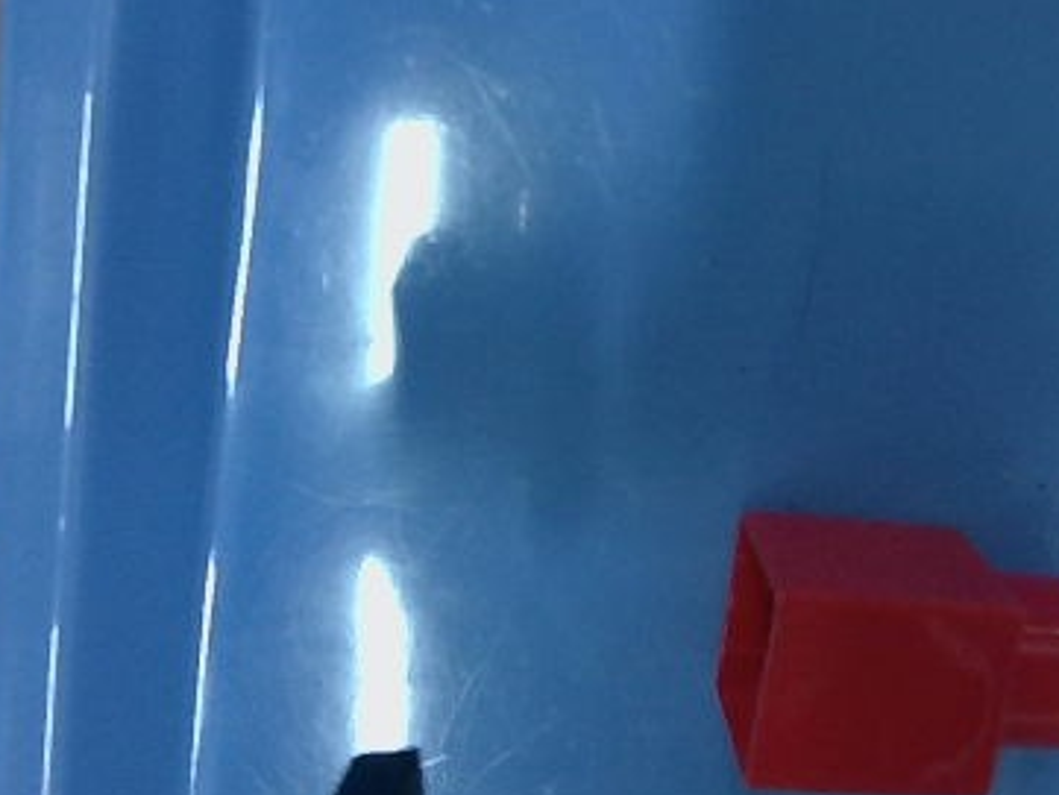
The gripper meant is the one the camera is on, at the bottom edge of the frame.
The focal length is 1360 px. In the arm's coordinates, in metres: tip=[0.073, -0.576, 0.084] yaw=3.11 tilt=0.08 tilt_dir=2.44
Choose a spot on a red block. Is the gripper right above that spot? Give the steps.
Red block: at (887, 661)
Going straight down, the gripper lands at: (737, 598)
Gap right in the image ~ 0.021 m
Gap up in the image ~ -0.006 m
Image right, in the arm's axes = (cos(yaw), sin(yaw)) = (cos(3.11), sin(3.11)) = (-1.000, 0.032)
Image up, in the arm's axes = (-sin(yaw), cos(yaw)) = (-0.032, -1.000)
Move = gap right * image right + gap up * image up = 0.021 * (-1.000, 0.032) + (-0.006) * (-0.032, -1.000) = (-0.021, 0.007) m
Target = tip + move = (0.073, -0.576) + (-0.021, 0.007) = (0.052, -0.569) m
Length of the move = sqrt((-0.021)**2 + 0.007**2) = 0.022 m
Lined up (within 0.02 m)? 0.022 >= 0.02, so no
